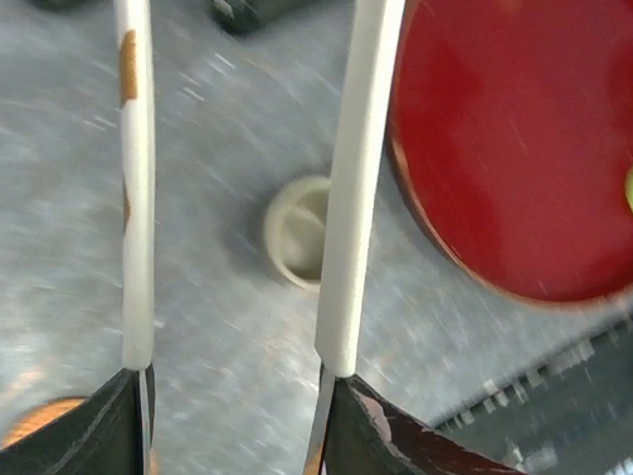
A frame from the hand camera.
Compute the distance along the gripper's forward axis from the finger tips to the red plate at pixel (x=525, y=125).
Around 288 millimeters forward.
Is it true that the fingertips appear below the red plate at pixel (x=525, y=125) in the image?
Yes.
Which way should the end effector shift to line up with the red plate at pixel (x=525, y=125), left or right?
Right for the red plate at pixel (x=525, y=125).
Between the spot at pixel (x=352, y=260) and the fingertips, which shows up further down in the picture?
The fingertips are further down in the picture.
